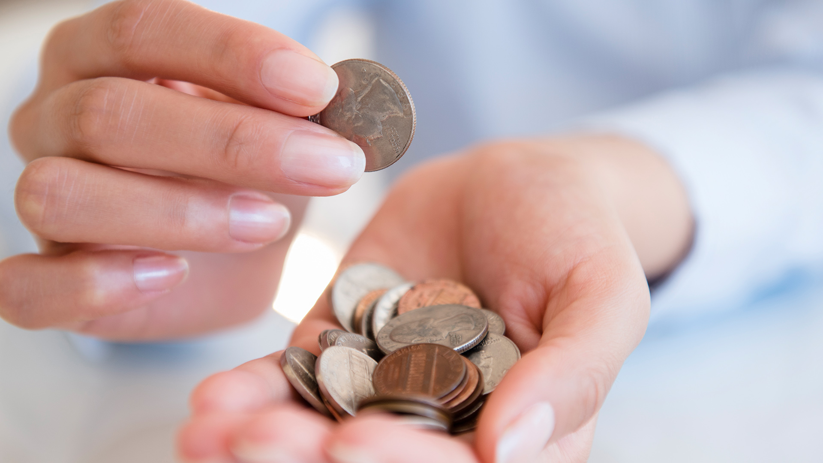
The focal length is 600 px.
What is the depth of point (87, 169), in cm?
13.7
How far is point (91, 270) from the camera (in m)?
0.145
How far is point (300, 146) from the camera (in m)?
0.123
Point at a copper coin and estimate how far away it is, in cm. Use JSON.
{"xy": [420, 371], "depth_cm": 11.8}
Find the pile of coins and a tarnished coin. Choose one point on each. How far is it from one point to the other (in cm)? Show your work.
Pile of coins: at (404, 352), depth ≈ 12.4 cm
Tarnished coin: at (371, 111), depth ≈ 12.9 cm
Difference in the image plane ≈ 5.1 cm
Depth difference = 12.9 − 12.4 = 0.5 cm
Total distance = √(difference in the image plane² + depth difference²) = √(5.1² + 0.5²) = 5.1 cm
